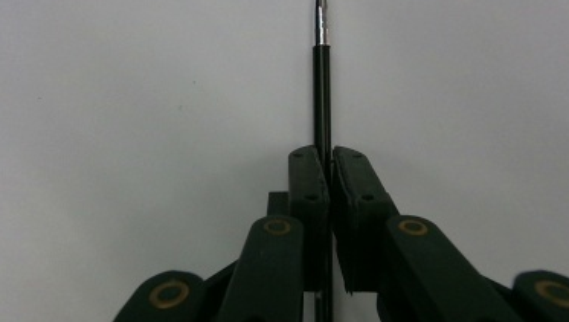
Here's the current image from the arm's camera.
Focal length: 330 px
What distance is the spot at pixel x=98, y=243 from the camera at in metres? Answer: 0.111 m
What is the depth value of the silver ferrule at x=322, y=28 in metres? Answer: 0.116 m
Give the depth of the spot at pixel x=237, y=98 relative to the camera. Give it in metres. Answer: 0.115 m
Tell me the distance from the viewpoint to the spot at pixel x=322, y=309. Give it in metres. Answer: 0.090 m
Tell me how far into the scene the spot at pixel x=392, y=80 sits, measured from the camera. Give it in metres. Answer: 0.115 m
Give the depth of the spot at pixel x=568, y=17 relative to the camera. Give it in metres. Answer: 0.117 m
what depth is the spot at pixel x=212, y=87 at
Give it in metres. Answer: 0.115 m
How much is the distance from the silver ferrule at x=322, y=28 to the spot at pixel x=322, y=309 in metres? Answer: 0.091 m
